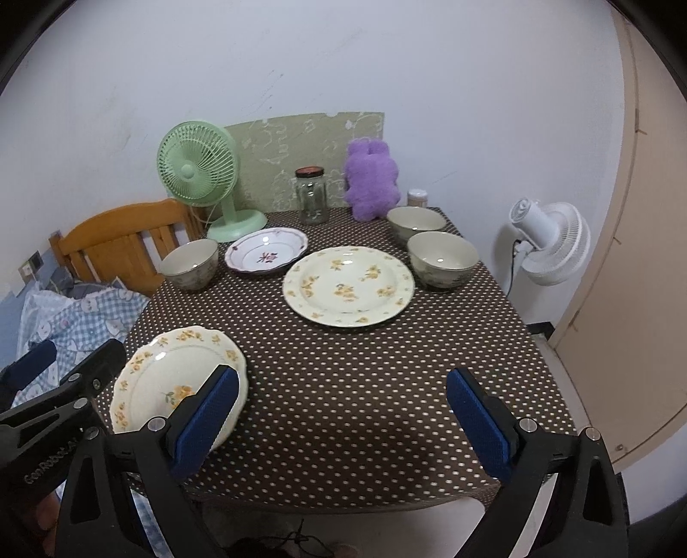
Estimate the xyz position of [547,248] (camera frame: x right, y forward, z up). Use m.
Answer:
(0.614, 0.607, 0.136)

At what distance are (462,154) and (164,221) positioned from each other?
37.52 inches

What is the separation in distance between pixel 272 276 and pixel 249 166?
39.2 centimetres

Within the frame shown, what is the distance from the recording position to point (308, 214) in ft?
2.073

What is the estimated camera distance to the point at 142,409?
0.841 feet

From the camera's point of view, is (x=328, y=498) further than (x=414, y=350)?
No

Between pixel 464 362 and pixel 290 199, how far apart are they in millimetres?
637

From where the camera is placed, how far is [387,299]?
0.396 meters

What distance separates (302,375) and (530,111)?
37.66 inches

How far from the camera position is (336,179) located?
0.701 meters

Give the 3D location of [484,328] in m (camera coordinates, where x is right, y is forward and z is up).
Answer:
(0.220, 0.365, -0.053)

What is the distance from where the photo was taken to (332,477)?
0.221m

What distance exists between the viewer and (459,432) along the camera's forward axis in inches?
9.75

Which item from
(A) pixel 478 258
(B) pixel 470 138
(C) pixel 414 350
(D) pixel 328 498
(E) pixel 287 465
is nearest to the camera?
(D) pixel 328 498

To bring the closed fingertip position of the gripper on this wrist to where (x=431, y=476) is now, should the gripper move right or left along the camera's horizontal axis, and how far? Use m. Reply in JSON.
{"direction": "right", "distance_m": 0.091}

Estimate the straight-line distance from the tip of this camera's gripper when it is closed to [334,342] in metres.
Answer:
0.236

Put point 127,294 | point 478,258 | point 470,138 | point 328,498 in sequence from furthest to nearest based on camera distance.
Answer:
1. point 127,294
2. point 470,138
3. point 478,258
4. point 328,498

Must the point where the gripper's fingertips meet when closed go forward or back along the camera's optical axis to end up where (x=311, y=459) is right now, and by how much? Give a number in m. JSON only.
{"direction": "forward", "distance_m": 0.109}

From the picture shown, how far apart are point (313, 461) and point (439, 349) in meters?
0.220

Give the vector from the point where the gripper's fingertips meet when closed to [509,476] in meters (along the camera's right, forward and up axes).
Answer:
(0.048, -0.077, -0.017)

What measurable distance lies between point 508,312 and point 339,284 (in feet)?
0.984

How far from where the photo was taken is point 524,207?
1.948ft

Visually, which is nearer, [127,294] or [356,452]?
[356,452]

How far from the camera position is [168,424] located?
0.063 m

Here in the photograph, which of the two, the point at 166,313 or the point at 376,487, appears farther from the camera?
the point at 166,313

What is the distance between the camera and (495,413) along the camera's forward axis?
0.237 ft

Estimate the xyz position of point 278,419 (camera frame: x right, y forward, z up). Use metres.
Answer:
(-0.072, 0.275, -0.144)
